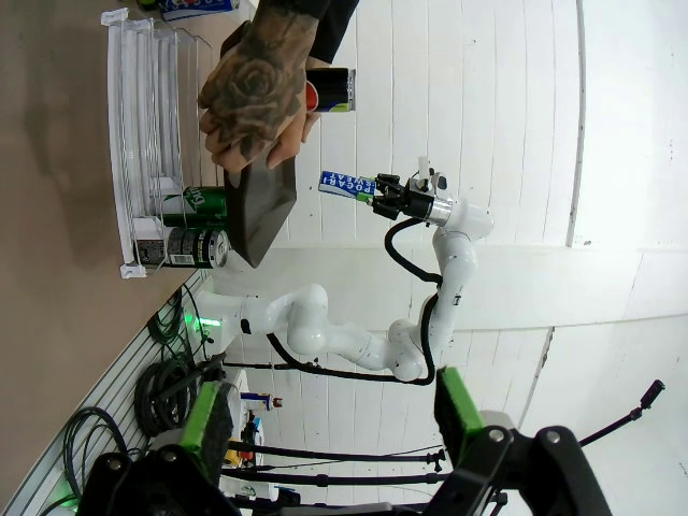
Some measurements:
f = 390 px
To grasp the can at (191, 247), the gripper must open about 5.4 cm.
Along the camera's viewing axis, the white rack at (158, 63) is 53.9 cm out.
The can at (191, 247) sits 50.5 cm from the camera.
